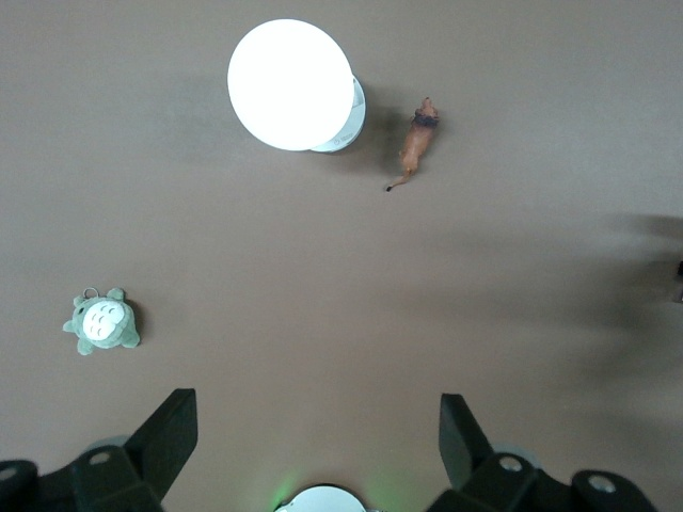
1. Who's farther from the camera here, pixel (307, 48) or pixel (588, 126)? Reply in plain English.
Pixel (588, 126) is further away.
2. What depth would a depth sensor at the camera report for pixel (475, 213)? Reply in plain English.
Looks like 0.613 meters.
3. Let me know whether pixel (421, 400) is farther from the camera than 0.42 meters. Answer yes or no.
yes
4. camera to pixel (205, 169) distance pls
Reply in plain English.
The depth is 0.620 meters.
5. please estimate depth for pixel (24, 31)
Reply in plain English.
The depth is 0.590 meters.
